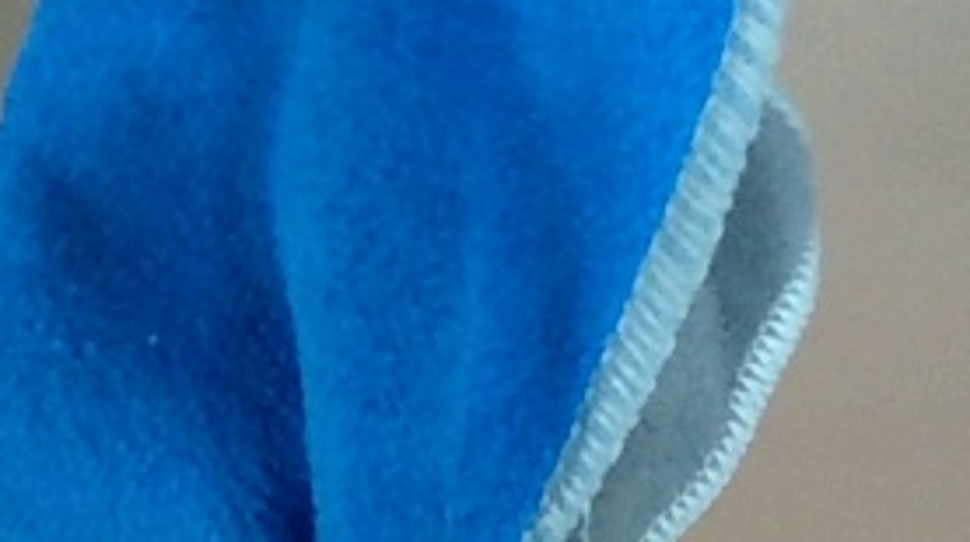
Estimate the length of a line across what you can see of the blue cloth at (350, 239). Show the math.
True span ~ 10.5 cm
Edge pixels: (19, 58), (735, 451)
Span in pixels = sqrt((735 - 19)**2 + (451 - 58)**2) = 817 px
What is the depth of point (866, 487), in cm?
45.5
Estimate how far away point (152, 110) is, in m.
0.170
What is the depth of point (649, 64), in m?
0.147
